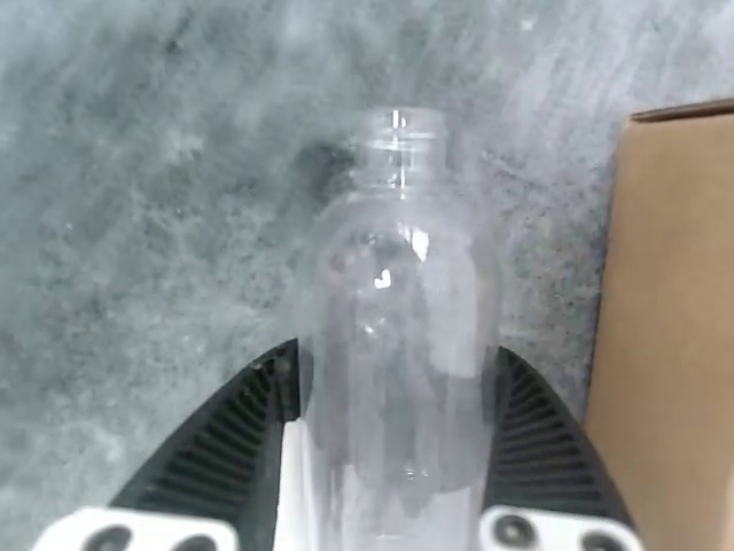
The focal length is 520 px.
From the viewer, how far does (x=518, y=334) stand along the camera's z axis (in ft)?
0.454

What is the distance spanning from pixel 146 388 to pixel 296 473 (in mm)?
42

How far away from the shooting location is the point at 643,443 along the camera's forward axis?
122 millimetres

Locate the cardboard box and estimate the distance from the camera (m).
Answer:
(671, 346), 0.112 m

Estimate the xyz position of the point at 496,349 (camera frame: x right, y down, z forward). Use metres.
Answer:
(0.030, 0.018, 0.129)

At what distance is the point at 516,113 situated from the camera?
12.5 cm

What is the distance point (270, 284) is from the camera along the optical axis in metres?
0.126

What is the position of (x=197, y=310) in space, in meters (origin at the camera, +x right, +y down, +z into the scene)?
(-0.043, 0.008, 0.125)

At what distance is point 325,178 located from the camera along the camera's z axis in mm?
122

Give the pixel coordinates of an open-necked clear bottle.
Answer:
(396, 264)

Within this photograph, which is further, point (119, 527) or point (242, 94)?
point (242, 94)

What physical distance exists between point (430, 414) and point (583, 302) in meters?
0.052

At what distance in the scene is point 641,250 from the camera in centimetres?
12.1

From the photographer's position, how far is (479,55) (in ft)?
0.397

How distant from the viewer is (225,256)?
0.123 meters

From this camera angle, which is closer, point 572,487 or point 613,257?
point 572,487

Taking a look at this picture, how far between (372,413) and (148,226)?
68 mm

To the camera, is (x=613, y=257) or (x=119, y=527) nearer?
(x=119, y=527)

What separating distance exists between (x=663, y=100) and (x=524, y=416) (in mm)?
87
